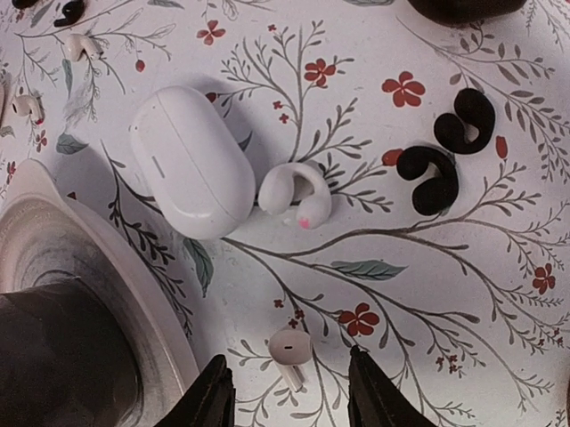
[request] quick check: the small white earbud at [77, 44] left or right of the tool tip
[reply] left
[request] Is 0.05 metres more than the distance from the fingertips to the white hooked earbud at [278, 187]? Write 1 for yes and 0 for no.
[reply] 0
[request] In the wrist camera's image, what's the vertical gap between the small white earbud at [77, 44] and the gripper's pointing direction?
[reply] 0.122 metres up
